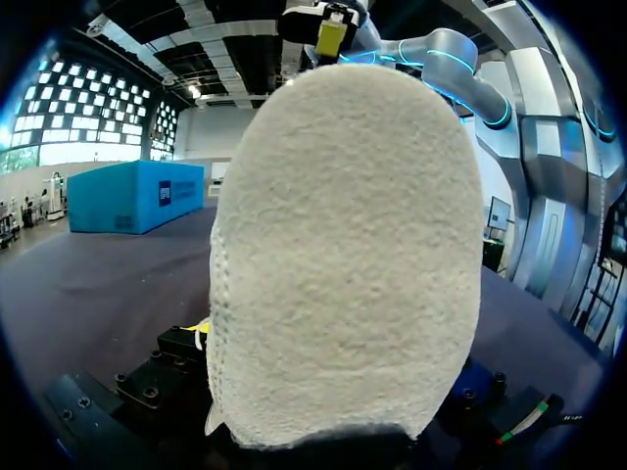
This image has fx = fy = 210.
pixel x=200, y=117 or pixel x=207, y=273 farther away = pixel x=200, y=117
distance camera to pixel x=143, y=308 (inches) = 5
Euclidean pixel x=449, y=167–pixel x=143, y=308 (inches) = 8
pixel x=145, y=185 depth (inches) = 11
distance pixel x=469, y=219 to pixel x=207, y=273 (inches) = 9
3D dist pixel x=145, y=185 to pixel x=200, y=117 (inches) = 293
